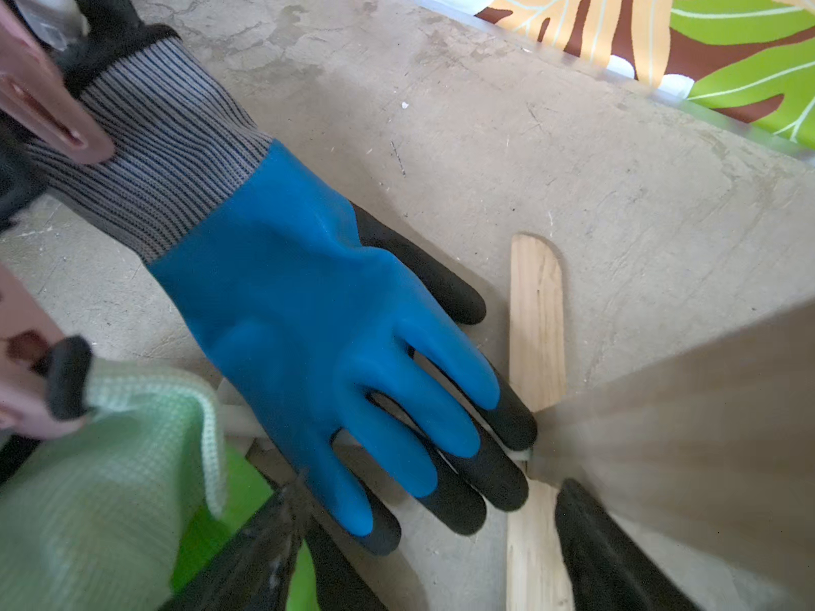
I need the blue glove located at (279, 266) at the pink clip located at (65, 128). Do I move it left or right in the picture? left
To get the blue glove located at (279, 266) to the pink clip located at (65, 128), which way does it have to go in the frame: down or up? up
